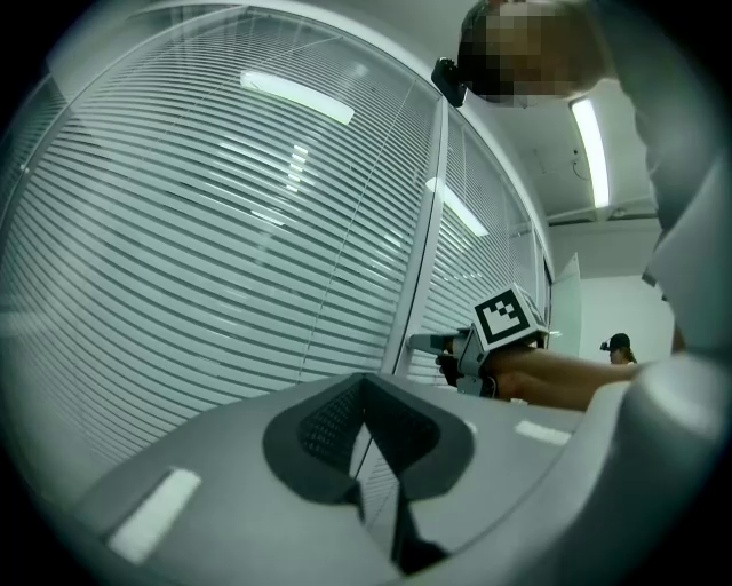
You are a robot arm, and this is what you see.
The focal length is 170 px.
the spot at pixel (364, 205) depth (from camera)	32.3 cm.
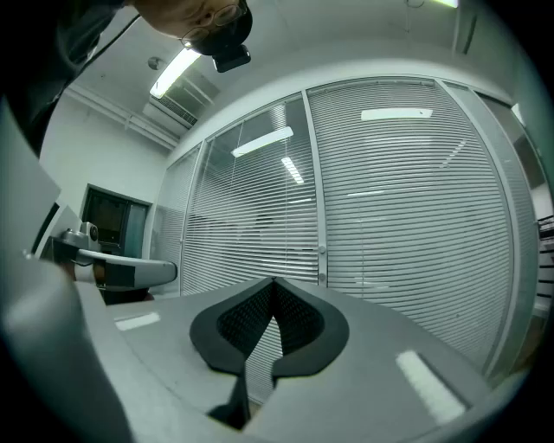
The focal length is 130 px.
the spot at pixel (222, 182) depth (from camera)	94.2 cm.
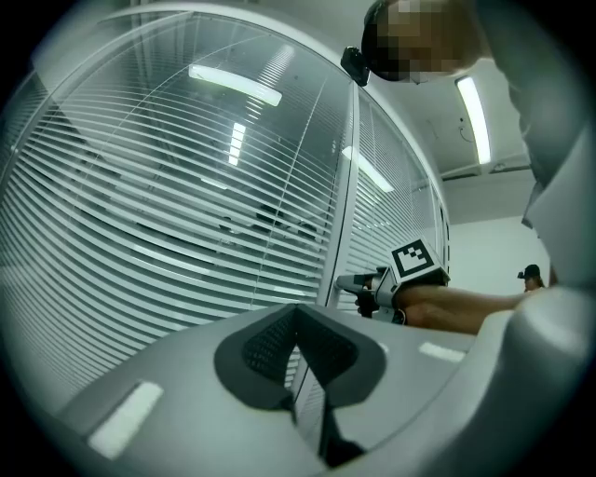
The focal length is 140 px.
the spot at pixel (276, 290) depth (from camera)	27.6 cm.
